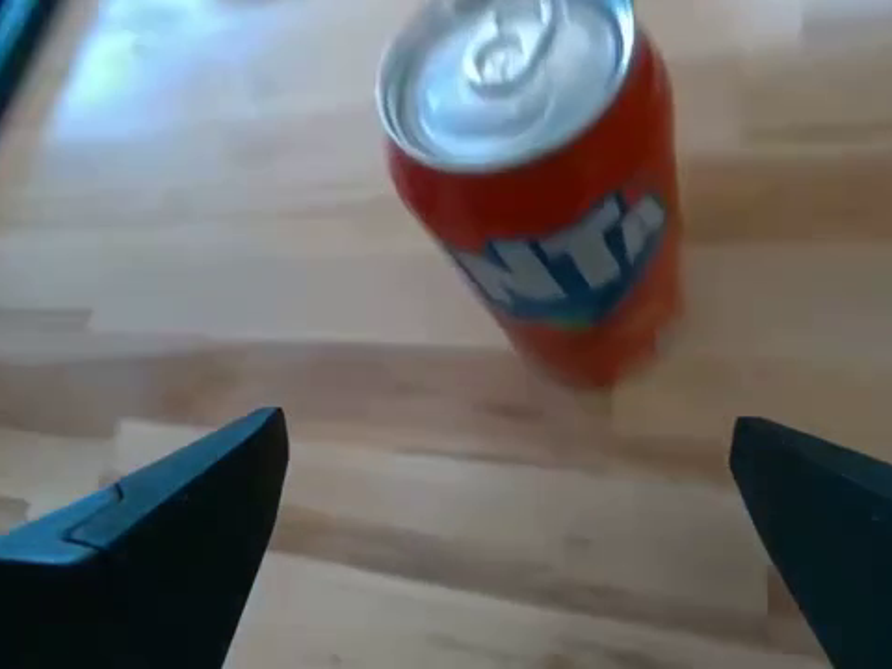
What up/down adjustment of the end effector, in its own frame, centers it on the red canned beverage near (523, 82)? Up: 6.1 cm
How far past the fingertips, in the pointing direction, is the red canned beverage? Approx. 3.4 cm
